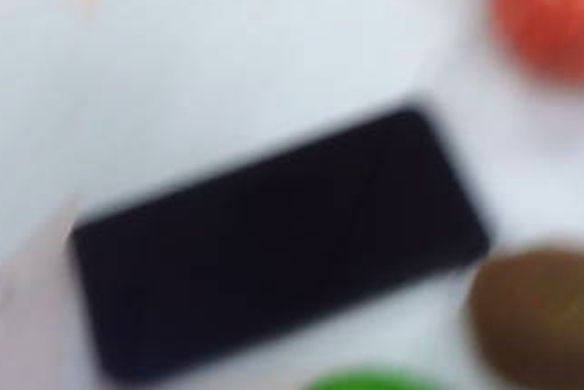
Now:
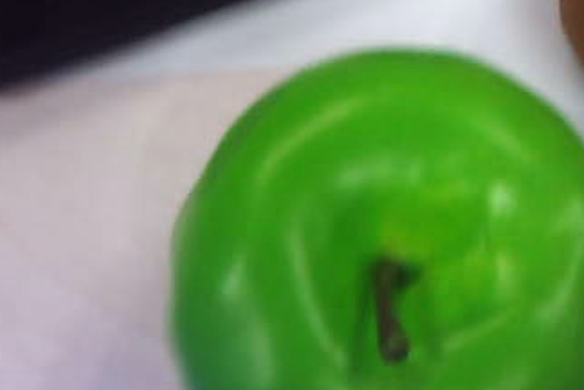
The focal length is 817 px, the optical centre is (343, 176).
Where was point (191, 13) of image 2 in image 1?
[257, 341]
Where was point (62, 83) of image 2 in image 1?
[177, 385]
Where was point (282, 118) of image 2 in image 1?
out of view
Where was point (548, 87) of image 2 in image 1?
[472, 383]
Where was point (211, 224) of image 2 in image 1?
out of view
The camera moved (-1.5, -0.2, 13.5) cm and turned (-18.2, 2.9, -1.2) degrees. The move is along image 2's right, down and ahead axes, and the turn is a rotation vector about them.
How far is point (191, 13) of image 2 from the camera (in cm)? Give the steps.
Match in image 1: (257, 341)
Lens distortion: small
With the camera's turn undone = (257, 341) rotated by (18.2, -2.9, 1.2) degrees = (215, 77)
Shift in y = 77 - 13 = 64 px
Pixels from centre = 77 - 176 = -99 px
Depth = (focal length * move down - pixels from centre * move ahead) / shift = (817 * (-0.2) - (-99) * 13.5) / 64 = (-163.4 - (-1336.5)) / 64 = 1173.1 / 64 = 18.3 cm
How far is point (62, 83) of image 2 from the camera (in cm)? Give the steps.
Match in image 1: (177, 385)
Lens distortion: small
With the camera's turn undone = (177, 385) rotated by (18.2, -2.9, 1.2) degrees = (137, 118)
Shift in x = 137 - 62 = 75 px
Pixels from centre = 137 - 343 = -206 px
Depth = (focal length * move right - pixels from centre * move ahead) / shift = (817 * (-1.5) - (-206) * 13.5) / 75 = (-1225.5 - (-2781)) / 75 = 1555.5 / 75 = 20.7 cm
